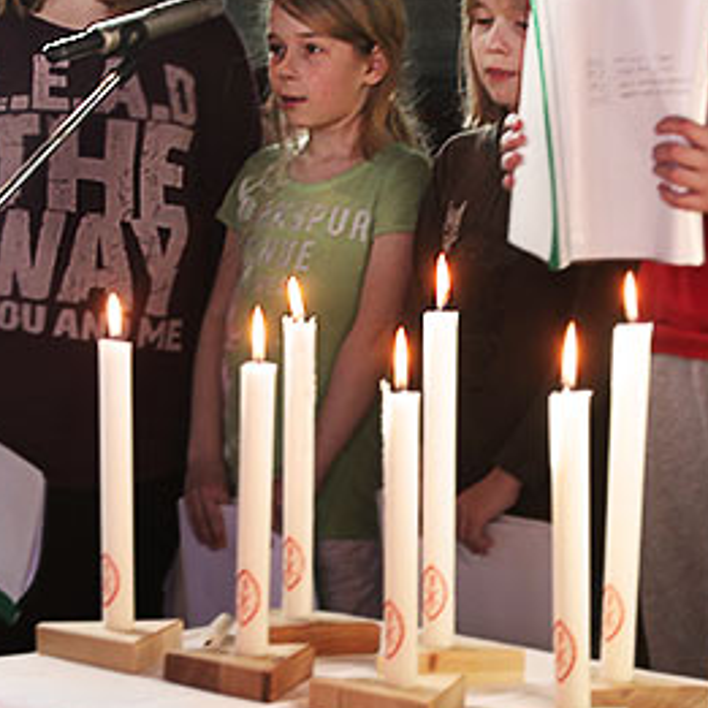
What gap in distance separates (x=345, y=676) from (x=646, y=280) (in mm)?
755

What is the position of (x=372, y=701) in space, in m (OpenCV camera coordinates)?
(0.01, 0.26, 1.75)

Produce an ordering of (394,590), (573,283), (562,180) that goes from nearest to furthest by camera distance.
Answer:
(394,590) < (562,180) < (573,283)

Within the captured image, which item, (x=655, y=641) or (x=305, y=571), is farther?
(x=655, y=641)

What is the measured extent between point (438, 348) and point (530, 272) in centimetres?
110

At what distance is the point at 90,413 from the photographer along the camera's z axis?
3.07m

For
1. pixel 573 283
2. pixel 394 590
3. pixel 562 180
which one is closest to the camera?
pixel 394 590

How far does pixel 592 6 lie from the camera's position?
200cm

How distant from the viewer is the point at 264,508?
182 cm

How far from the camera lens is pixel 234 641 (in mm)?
1948

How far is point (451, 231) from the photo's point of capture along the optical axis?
284 centimetres

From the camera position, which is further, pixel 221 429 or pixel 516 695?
pixel 221 429

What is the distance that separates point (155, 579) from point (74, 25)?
0.79 meters

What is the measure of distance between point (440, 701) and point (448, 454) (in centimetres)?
19

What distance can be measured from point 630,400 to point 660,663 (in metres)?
0.86

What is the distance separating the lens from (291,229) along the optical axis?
2.94m

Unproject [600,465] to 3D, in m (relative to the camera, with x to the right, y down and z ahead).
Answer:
(0.34, 0.16, 3.26)

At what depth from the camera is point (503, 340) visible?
2.86 meters

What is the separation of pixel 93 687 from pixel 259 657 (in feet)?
0.47

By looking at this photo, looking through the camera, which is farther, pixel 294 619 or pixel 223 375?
pixel 223 375

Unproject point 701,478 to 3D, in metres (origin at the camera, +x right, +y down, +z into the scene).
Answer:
(0.35, 0.13, 2.37)

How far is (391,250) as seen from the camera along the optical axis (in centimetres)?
291

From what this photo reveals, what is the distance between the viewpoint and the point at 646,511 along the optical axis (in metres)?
2.44
